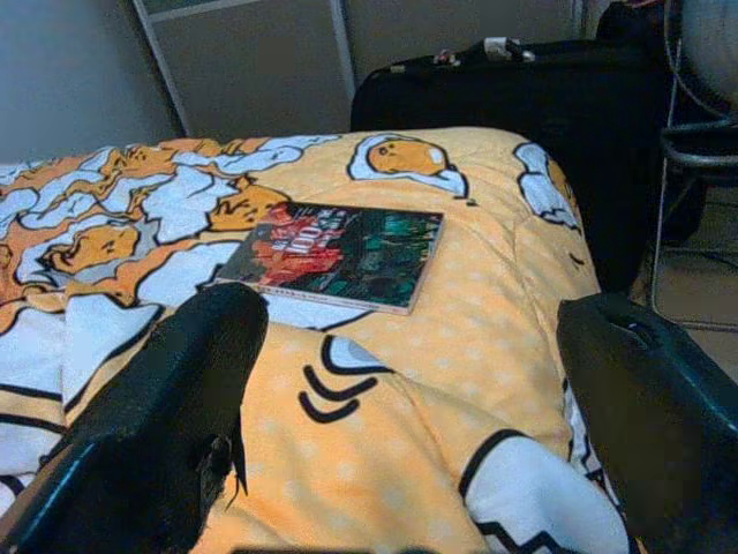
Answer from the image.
More than 10 inches between the camera and the book at 336,253?
[A] No [B] Yes
B
Verify: the spot at pixel 546,227 has smaller depth from the camera than the spot at pixel 19,249.
[A] No [B] Yes
B
Which one is closer up, the spot at pixel 163,379 or the spot at pixel 359,473?
[A] the spot at pixel 163,379 [B] the spot at pixel 359,473
A
How far is the book at 336,253 from the spot at pixel 593,281?
[A] 12.3 inches [B] 22.3 inches [C] 40.5 inches [D] 6.8 inches
A
